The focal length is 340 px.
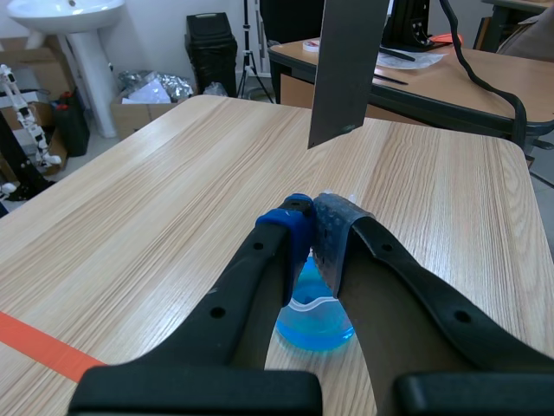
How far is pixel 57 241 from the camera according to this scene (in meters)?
0.380

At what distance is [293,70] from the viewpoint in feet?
3.104

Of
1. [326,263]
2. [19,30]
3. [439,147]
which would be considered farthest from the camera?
[19,30]

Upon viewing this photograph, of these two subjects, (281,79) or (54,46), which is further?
(54,46)

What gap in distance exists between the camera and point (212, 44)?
2.140 metres

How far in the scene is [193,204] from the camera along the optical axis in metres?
0.427

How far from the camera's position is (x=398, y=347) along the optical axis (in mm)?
78

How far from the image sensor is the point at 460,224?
0.392m

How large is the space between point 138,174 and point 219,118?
0.205 m

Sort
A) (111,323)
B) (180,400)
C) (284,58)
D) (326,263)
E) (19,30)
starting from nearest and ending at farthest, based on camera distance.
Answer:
(180,400)
(326,263)
(111,323)
(284,58)
(19,30)

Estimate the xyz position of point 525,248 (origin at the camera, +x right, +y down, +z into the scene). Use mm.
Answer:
(263, 37, 361)

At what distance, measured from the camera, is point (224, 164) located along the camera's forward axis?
0.502 meters

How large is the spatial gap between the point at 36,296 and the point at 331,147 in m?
0.421

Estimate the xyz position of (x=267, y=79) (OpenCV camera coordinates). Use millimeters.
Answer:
(-96, -1013, 2555)

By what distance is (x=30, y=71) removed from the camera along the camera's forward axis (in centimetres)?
197.4

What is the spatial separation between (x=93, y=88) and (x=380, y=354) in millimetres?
2481

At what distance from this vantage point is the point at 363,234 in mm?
95

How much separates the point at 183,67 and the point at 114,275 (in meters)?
2.414

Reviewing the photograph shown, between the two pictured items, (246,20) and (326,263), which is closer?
(326,263)

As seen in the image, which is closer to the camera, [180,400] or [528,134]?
[180,400]

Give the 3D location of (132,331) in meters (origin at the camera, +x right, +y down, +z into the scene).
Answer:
(-0.128, 0.102, 0.292)

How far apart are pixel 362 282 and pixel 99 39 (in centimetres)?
262.1

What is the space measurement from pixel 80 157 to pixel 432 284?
240.0 centimetres
